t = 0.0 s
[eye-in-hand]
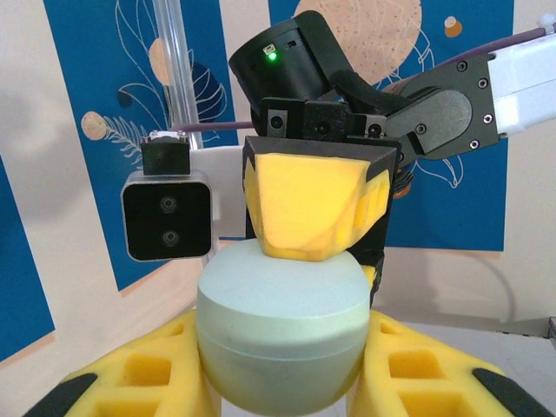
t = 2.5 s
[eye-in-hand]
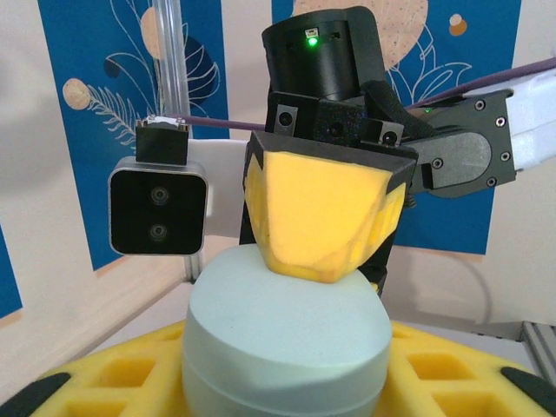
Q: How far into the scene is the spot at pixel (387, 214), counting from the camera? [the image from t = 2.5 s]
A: 9.9 centimetres
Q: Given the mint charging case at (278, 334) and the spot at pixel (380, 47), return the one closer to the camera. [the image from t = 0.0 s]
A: The mint charging case at (278, 334)
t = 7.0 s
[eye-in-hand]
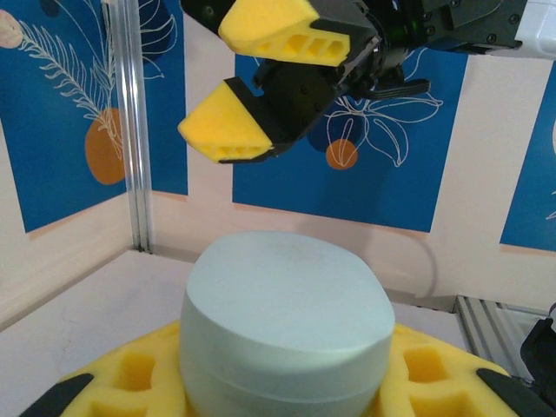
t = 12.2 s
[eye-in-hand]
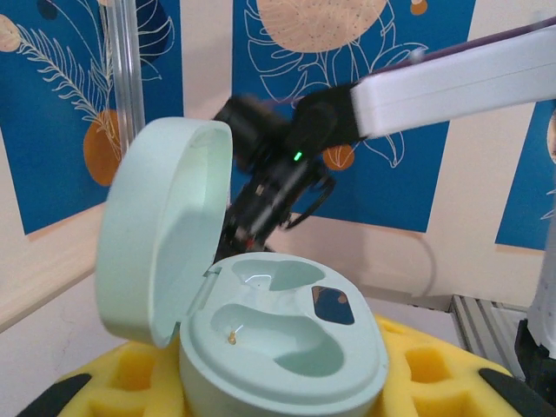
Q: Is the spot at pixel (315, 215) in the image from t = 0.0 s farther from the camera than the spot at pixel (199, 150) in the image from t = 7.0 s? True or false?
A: False
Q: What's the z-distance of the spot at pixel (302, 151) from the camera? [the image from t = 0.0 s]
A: 10.8 centimetres
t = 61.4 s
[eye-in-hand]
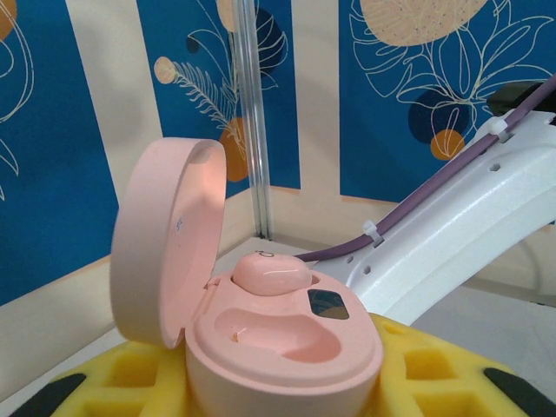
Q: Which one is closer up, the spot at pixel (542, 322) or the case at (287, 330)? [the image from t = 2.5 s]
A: The case at (287, 330)
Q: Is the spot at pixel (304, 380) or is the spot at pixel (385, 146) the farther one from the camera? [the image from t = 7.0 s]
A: The spot at pixel (385, 146)
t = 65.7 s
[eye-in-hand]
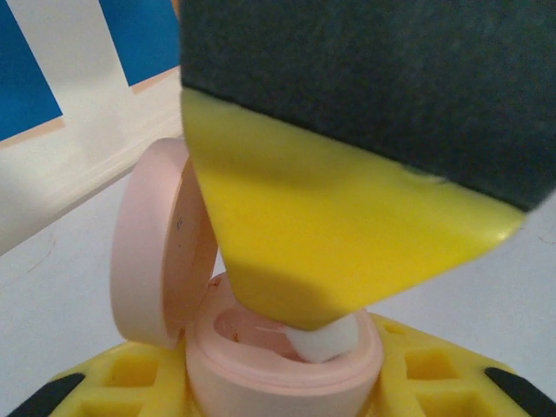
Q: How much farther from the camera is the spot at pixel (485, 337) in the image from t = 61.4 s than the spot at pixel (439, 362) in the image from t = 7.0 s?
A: 46.5 centimetres
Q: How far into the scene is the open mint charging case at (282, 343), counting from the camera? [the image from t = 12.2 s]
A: 6.6 centimetres
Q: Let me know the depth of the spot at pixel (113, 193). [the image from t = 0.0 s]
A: 64.0 centimetres
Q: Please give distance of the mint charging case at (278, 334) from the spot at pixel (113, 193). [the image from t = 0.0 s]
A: 65.7 centimetres
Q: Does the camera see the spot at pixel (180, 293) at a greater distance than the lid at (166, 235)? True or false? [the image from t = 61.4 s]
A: True
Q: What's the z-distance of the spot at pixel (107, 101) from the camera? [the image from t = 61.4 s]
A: 58.1 centimetres
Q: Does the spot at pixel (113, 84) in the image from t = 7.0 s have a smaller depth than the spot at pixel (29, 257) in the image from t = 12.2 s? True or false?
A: False
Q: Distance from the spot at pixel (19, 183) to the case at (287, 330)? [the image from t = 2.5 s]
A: 57.8 centimetres
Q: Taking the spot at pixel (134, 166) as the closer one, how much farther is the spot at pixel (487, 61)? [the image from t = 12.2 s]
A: 22.3 centimetres
